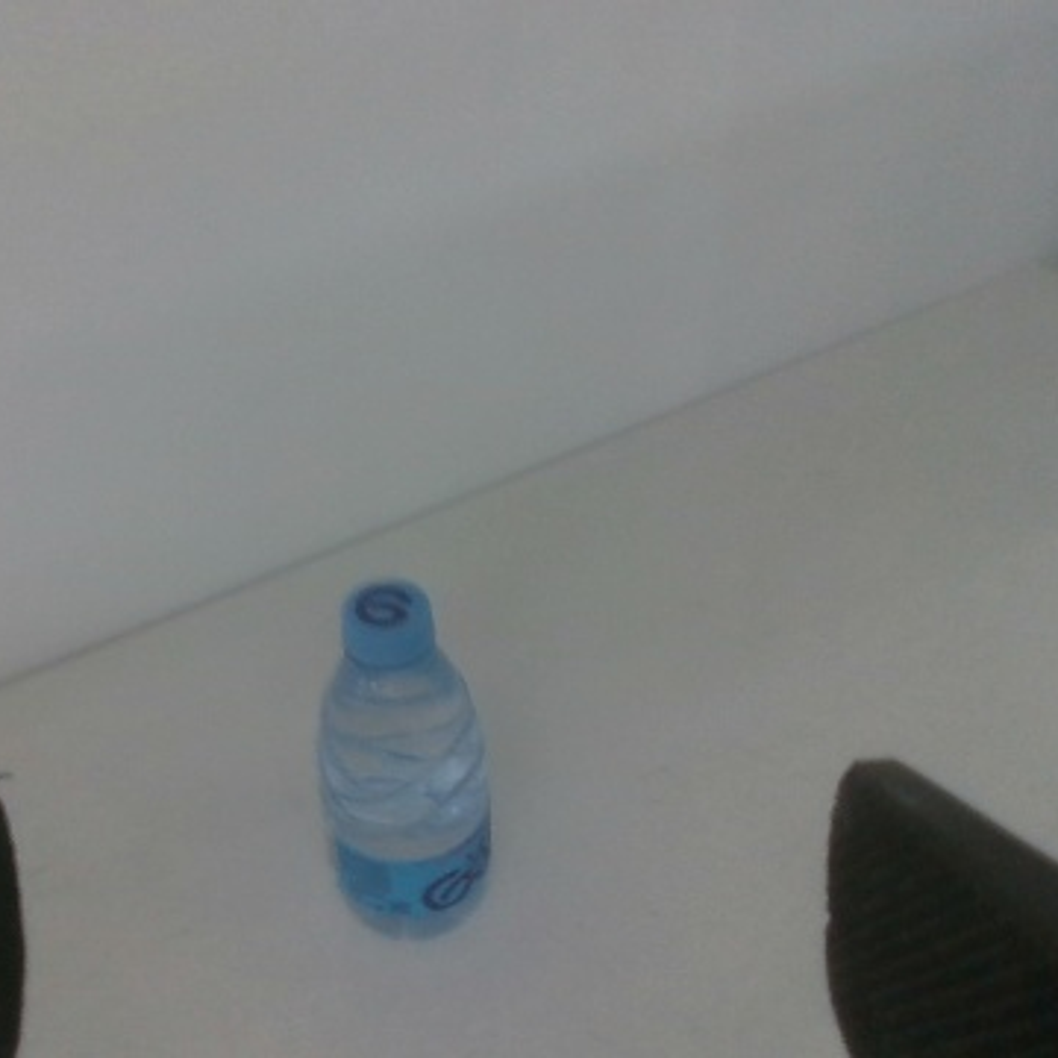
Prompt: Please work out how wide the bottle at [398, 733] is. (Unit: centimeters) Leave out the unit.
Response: 6.0

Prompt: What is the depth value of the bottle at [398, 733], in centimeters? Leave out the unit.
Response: 46.3

